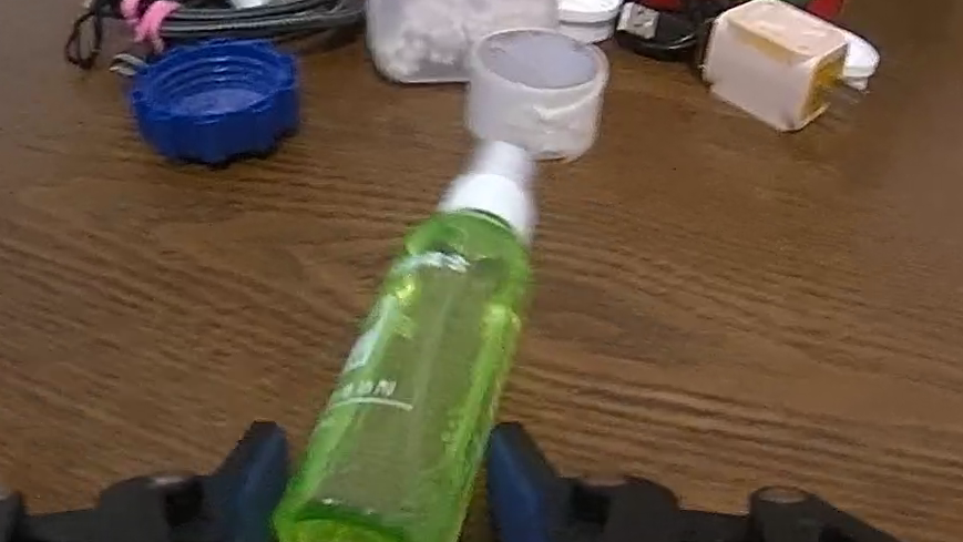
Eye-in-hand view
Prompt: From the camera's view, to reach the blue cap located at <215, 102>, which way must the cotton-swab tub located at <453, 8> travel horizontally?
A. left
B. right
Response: A.

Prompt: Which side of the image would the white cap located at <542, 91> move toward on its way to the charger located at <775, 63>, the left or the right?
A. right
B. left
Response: A.

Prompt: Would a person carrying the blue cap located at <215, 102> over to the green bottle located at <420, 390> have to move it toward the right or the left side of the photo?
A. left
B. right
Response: B.

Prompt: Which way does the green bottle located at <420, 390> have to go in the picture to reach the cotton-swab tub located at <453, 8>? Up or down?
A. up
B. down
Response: A.

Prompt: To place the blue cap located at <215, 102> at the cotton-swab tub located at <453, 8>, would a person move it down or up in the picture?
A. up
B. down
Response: A.

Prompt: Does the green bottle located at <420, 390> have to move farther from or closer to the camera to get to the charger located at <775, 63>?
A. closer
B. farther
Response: B.

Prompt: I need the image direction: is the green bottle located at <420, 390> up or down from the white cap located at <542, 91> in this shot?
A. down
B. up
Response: A.

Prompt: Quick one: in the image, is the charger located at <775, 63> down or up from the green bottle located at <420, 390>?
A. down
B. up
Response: B.

